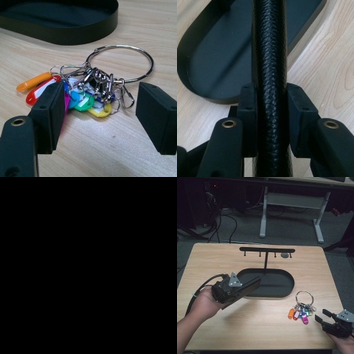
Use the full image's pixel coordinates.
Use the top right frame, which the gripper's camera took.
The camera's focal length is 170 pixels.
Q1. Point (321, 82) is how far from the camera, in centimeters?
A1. 24.2

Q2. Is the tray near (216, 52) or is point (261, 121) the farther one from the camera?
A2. tray near (216, 52)

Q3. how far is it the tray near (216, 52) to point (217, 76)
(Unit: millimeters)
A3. 44

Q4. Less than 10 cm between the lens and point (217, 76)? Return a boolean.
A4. False

